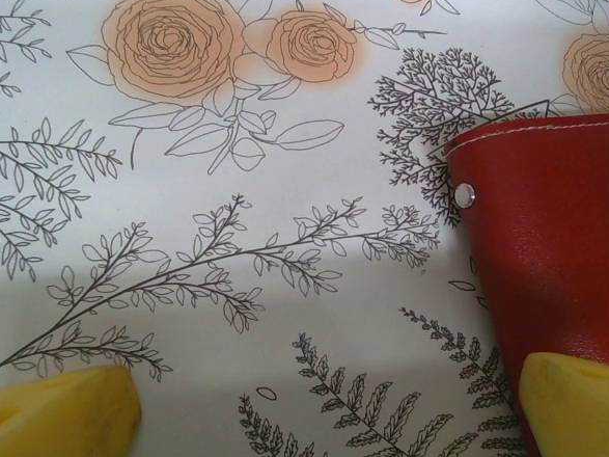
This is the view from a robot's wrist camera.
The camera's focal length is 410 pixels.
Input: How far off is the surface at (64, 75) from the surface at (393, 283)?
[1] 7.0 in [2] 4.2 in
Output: [2] 4.2 in
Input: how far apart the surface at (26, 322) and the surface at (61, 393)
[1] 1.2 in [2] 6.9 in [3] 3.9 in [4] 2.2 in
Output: [1] 1.2 in
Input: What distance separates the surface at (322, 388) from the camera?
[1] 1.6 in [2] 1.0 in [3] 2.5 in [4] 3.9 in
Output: [4] 3.9 in
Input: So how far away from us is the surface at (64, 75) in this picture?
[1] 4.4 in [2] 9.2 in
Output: [1] 4.4 in
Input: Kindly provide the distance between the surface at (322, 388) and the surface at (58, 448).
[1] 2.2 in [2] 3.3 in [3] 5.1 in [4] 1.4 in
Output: [1] 2.2 in
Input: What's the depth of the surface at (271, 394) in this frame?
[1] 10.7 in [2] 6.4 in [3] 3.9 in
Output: [3] 3.9 in
